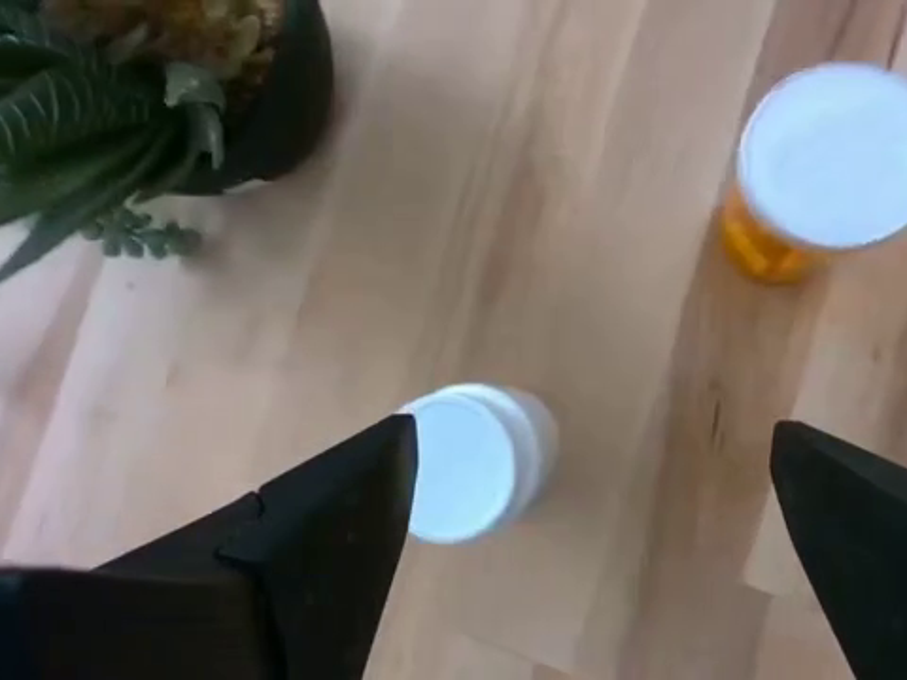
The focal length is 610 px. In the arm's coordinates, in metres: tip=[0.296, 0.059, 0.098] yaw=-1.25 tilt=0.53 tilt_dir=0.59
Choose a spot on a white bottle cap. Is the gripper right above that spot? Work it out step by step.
White bottle cap: pixel (839, 150)
Spot straight below the gripper: (625, 447)
Offset right in the image: about 0.053 m
Offset up in the image: about 0.069 m
Image right, in the arm's axes = (cos(yaw), sin(yaw)) = (cos(-1.25), sin(-1.25)) = (0.315, -0.949)
Image up, in the arm's axes = (-sin(yaw), cos(yaw)) = (0.949, 0.315)
Move = offset right * image right + offset up * image up = 0.053 * (0.315, -0.949) + 0.069 * (0.949, 0.315) = (0.082, -0.029) m
Target = tip + move = (0.296, 0.059) + (0.082, -0.029) = (0.378, 0.030) m
Distance to move = sqrt(0.082^2 + (-0.029)^2) = 0.087 m
Lined up (within 0.02 m)? 0.087 >= 0.02, so no
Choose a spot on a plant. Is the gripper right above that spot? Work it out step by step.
Plant: pixel (87, 131)
Spot straight below the gripper: (625, 447)
Offset right in the image: about -0.122 m
Offset up in the image: about 0.076 m
Image right, in the arm's axes = (cos(yaw), sin(yaw)) = (cos(-1.25), sin(-1.25)) = (0.315, -0.949)
Image up, in the arm's axes = (-sin(yaw), cos(yaw)) = (0.949, 0.315)
Move = offset right * image right + offset up * image up = -0.122 * (0.315, -0.949) + 0.076 * (0.949, 0.315) = (0.034, 0.140) m
Target = tip + move = (0.296, 0.059) + (0.034, 0.140) = (0.330, 0.199) m
Distance to move = sqrt(0.034^2 + 0.140^2) = 0.144 m
Lined up (within 0.02 m)? 0.144 >= 0.02, so no
